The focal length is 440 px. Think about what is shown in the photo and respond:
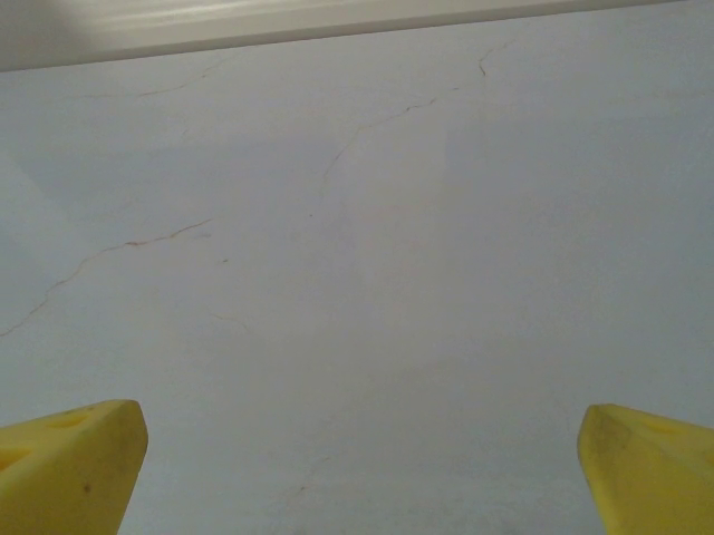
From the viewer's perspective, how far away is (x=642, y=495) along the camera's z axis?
0.075 metres

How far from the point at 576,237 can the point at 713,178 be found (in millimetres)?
83

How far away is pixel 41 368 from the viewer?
198 mm

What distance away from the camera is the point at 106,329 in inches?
8.17

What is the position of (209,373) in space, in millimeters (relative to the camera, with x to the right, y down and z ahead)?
(-62, 45, 186)

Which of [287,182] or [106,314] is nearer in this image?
[106,314]

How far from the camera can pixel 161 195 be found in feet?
0.876

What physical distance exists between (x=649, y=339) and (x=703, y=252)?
0.057 metres

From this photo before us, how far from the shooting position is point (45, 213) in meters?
0.271

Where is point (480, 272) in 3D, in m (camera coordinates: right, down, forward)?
(0.058, 0.002, 0.201)

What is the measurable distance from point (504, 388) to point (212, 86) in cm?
31.3

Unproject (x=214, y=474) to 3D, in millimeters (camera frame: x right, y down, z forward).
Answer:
(-51, 76, 159)

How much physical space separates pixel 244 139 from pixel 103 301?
137 millimetres

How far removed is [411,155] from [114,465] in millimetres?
220

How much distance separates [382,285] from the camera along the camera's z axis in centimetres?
20.3

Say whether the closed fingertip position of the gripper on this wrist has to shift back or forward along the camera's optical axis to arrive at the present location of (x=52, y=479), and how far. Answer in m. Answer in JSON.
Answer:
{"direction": "back", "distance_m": 0.025}

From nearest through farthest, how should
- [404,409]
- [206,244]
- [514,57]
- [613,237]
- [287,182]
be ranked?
1. [404,409]
2. [613,237]
3. [206,244]
4. [287,182]
5. [514,57]

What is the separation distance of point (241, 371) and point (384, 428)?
0.065m

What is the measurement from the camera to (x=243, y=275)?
8.58 inches

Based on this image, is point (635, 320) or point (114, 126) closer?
point (635, 320)

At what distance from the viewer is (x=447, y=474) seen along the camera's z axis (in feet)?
0.491

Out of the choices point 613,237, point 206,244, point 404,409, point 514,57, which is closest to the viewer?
point 404,409

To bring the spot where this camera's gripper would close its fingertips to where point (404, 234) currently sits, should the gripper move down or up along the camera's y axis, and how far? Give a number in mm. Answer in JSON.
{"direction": "up", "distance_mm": 50}

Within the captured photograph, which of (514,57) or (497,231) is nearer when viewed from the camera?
(497,231)

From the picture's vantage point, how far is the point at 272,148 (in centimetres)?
28.3

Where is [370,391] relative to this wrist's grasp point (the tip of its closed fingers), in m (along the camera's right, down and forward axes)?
(0.005, 0.015, 0.078)

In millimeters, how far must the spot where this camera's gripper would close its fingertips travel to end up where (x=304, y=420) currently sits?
81
